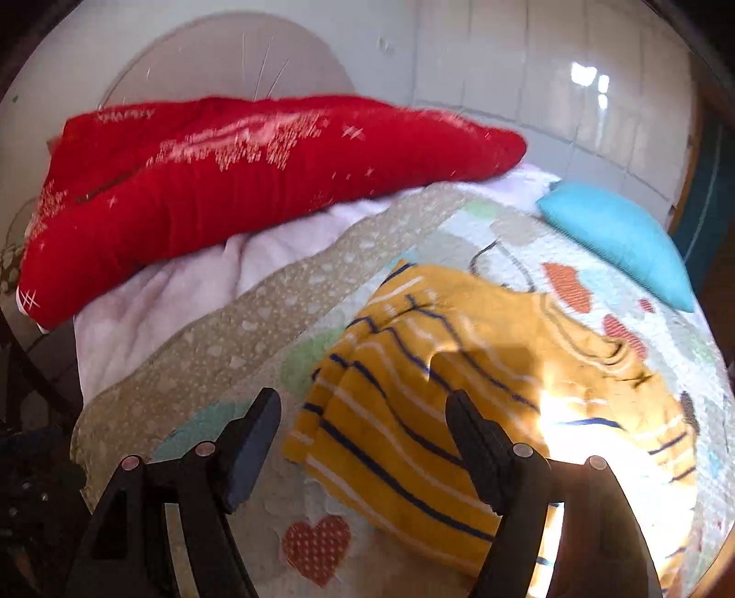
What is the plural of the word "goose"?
The plural of "goose" is "geese".
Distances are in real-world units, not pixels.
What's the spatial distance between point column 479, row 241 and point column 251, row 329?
0.354 m.
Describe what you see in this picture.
A two-armed gripper reaches over a bed where a striped top lies on a patterned cover, with a long red bundle of fabric and a pillow further back.
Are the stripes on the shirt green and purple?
No, the shirt's stripes are dark blue and white.
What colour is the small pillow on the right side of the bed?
Light blue
